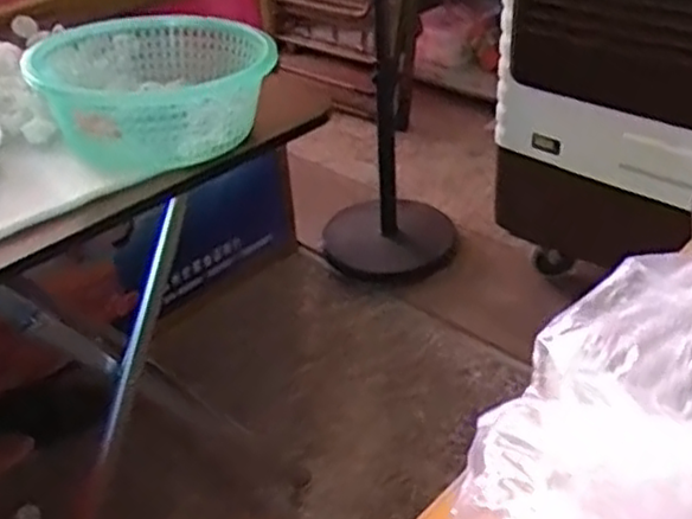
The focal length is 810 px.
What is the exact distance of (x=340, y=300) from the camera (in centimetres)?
167.4

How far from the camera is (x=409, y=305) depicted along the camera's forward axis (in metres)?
1.650

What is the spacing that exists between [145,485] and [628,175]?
3.196 ft

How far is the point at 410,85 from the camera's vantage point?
7.491 feet

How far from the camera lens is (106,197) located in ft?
2.466

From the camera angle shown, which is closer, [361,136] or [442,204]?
[442,204]

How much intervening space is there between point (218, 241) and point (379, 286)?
349 millimetres

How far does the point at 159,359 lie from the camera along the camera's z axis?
151.0cm

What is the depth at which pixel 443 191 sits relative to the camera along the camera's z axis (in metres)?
1.942

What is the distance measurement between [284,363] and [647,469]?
1307 mm

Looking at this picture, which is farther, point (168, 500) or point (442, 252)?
point (442, 252)

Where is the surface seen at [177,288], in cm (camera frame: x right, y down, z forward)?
(-33.1, 5.7, 158.9)

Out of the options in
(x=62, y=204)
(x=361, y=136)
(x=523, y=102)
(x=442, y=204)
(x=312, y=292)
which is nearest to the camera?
(x=62, y=204)

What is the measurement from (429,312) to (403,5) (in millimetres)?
881

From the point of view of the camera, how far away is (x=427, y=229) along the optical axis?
5.814 feet

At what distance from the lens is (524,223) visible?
1.548 m

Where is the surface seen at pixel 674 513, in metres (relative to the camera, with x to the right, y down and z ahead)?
(0.106, 0.082, 0.264)

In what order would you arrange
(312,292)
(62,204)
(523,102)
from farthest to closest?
(312,292), (523,102), (62,204)

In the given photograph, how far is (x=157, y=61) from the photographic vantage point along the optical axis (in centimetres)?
91.0

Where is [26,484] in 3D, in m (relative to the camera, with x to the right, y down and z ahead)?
(-0.541, 0.381, 1.367)

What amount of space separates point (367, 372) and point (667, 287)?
1.178m

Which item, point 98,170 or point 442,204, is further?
point 442,204

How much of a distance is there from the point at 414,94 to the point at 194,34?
1462mm
